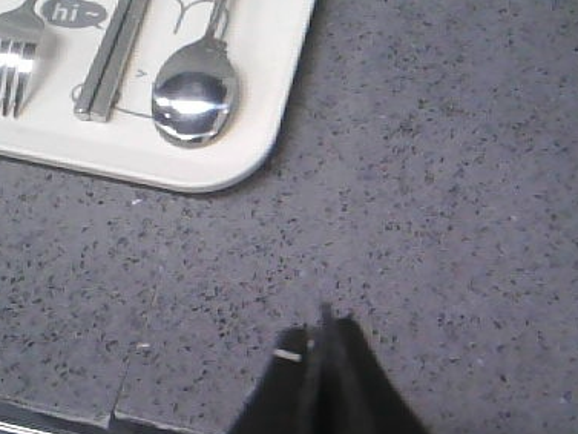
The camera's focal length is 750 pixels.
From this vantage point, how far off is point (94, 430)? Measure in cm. Approx. 28.6 cm.
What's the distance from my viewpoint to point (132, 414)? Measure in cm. Approx. 28.0 cm.
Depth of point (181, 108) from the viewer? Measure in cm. Approx. 33.1 cm.
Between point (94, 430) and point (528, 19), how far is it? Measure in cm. Approx. 26.3 cm.
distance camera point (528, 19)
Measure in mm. Approx. 355 mm.
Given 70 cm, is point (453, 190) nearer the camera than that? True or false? True.
